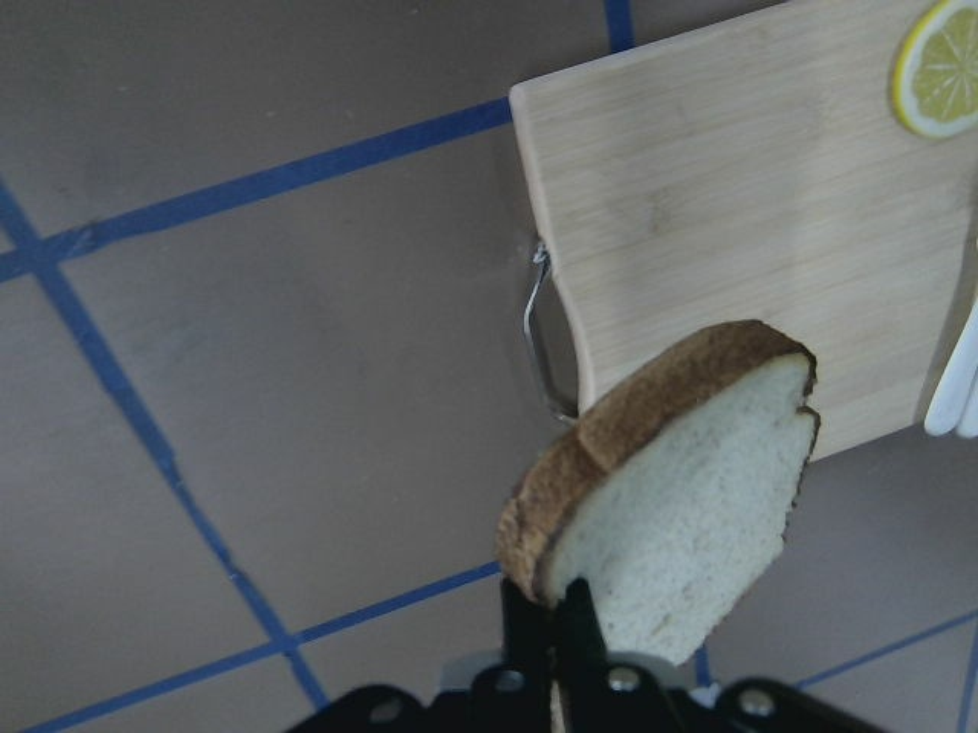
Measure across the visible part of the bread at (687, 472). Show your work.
Actual span ≈ 7.1 cm
Edges: (590, 586), (798, 344)
Span in pixels = √((798 - 590)² + (586 - 344)²) = 319 px
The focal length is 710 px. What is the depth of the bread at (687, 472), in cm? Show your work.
Depth = focal length · actual span / span in pixels = 710 · 7.1 / 319 = 15.8 cm
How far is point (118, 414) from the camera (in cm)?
33.1
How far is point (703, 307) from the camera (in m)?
0.35
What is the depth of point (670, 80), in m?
0.30
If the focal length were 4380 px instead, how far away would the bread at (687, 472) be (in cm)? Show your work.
Depth = focal length · actual span / span in pixels = 4380 · 7.1 / 319 = 97.5 cm
